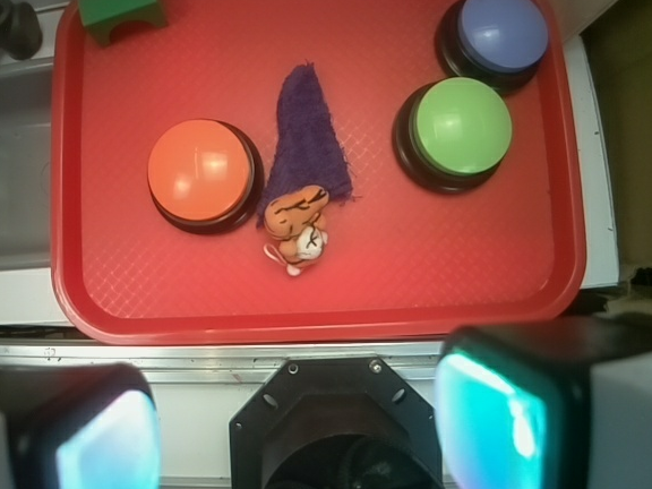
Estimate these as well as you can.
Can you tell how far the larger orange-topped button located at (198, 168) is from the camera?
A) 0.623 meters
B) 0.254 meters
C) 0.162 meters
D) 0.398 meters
B
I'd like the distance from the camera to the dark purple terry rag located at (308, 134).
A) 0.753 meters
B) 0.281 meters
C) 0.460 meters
B
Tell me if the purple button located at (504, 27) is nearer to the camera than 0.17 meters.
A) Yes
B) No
B
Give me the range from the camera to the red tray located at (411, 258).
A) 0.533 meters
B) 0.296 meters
B
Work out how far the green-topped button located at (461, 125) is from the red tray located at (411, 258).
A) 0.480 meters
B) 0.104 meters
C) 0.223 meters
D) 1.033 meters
B
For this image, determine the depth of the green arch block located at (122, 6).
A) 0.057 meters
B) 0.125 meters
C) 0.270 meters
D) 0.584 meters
C
